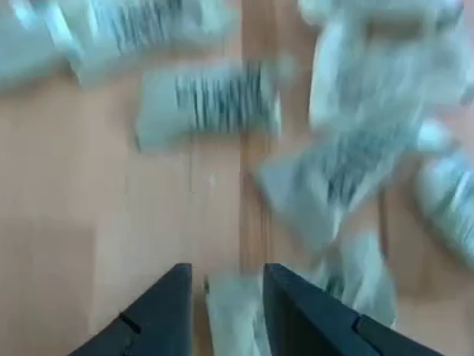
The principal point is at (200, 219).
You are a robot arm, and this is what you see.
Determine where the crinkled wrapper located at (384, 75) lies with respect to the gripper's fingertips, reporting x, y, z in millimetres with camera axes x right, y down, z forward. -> (49, -63, 22)
